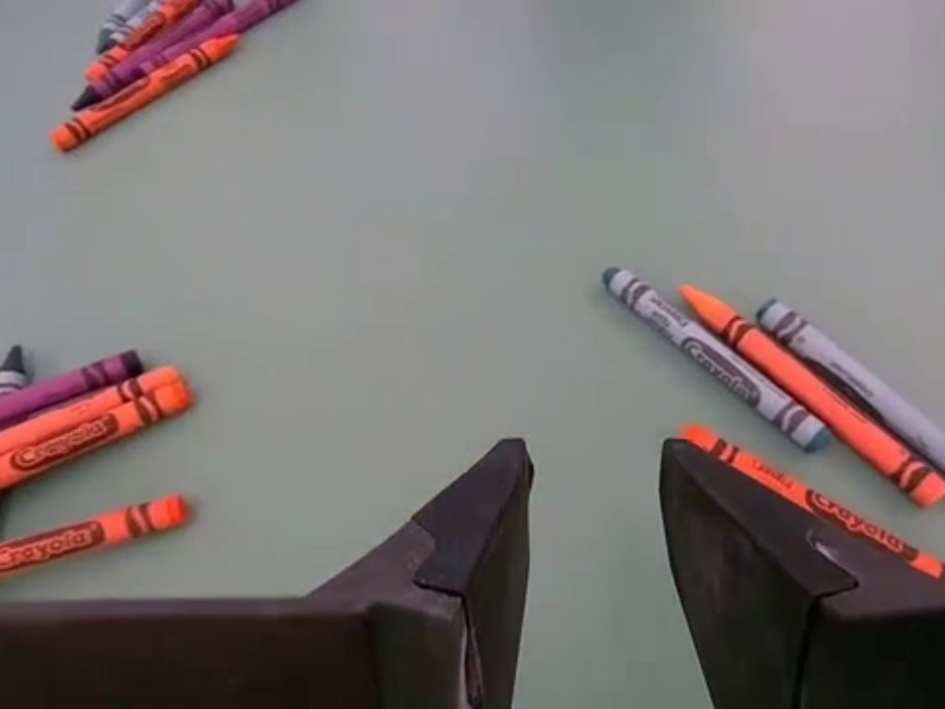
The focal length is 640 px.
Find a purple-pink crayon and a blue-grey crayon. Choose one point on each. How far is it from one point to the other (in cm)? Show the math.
Purple-pink crayon: at (10, 406), depth ≈ 19.4 cm
Blue-grey crayon: at (658, 314), depth ≈ 20.1 cm
Offset across the image ≈ 20.3 cm
Depth offset = 20.1 − 19.4 = 0.7 cm
Distance = √(offset across the image² + depth offset²) = √(20.3² + 0.7²) = 20.3 cm
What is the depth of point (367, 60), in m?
0.293
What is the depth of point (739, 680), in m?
0.075
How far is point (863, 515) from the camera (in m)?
0.172
